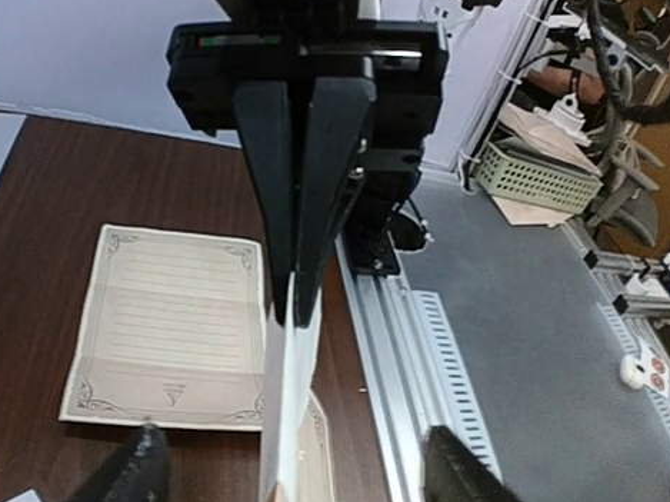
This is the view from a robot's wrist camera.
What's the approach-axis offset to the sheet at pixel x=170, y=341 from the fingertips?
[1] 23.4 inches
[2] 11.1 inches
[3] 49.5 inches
2
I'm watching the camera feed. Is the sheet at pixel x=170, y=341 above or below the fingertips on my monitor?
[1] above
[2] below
1
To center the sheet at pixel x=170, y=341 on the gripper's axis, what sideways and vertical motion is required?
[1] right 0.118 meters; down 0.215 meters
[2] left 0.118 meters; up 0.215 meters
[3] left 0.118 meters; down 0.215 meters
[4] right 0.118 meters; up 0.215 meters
3
